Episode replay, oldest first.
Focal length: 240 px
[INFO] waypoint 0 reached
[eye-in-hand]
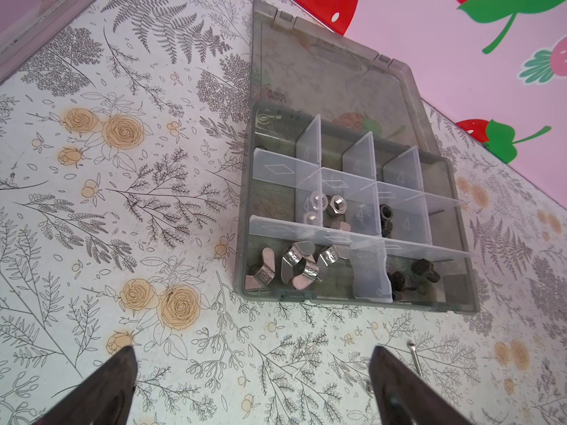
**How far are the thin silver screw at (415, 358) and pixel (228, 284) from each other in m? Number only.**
0.247

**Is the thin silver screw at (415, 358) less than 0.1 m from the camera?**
No.

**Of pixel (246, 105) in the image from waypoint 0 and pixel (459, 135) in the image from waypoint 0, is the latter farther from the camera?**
Yes.

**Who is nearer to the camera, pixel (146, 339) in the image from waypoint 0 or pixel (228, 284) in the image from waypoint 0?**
pixel (146, 339) in the image from waypoint 0

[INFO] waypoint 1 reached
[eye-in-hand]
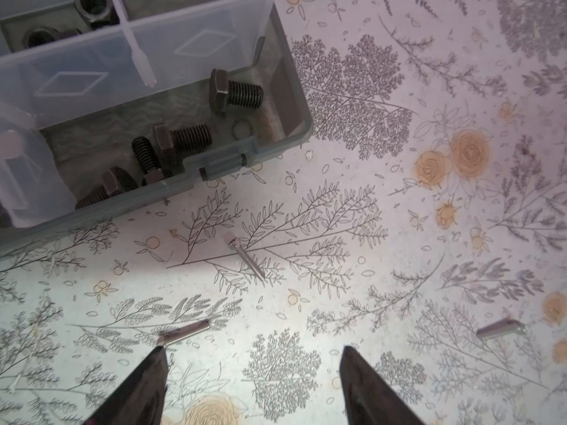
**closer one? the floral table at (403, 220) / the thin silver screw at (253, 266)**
thin silver screw

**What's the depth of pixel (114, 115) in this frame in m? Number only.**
0.143

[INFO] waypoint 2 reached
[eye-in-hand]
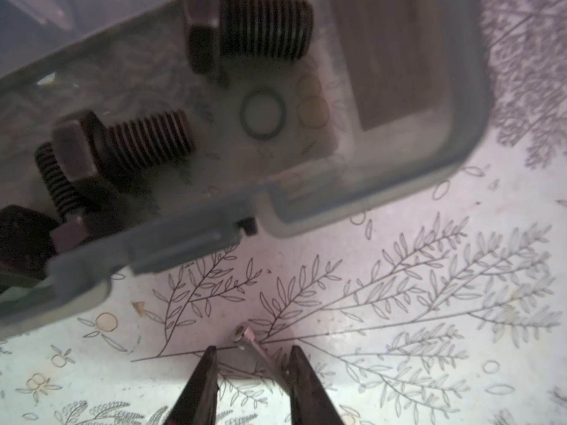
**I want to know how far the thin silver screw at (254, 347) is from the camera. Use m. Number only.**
0.090

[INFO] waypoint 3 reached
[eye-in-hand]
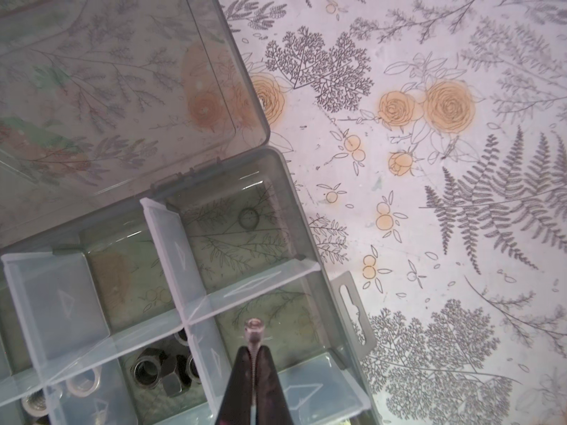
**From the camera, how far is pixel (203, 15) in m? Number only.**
0.180

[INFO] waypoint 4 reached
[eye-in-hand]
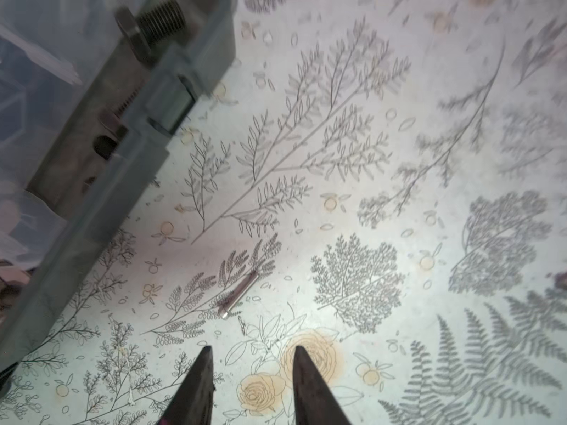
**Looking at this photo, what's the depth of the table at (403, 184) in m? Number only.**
0.158

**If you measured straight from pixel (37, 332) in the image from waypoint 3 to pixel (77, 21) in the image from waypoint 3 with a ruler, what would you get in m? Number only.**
0.205

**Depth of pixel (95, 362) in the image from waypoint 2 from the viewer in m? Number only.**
0.085

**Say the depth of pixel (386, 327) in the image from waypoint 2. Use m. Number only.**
0.096

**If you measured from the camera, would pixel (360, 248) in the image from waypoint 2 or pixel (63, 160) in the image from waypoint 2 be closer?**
pixel (63, 160) in the image from waypoint 2

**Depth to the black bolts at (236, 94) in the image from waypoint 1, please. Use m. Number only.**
0.155

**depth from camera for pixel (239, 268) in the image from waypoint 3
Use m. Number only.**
0.167

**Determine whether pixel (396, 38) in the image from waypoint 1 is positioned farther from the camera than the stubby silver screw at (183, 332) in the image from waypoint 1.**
Yes.

